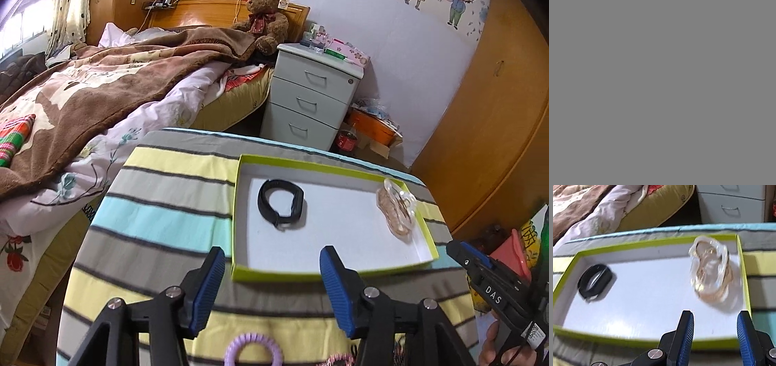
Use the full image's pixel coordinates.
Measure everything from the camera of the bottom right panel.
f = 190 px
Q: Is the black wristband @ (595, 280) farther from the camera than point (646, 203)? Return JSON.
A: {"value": false}
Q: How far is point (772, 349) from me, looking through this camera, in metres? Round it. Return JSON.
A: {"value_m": 0.07}
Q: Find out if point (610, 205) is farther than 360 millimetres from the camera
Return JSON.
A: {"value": true}
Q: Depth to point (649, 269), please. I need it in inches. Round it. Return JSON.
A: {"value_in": 11}
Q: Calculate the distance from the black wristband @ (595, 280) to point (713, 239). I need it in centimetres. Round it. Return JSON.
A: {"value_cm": 18}
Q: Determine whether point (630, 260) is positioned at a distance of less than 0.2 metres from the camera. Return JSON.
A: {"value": false}
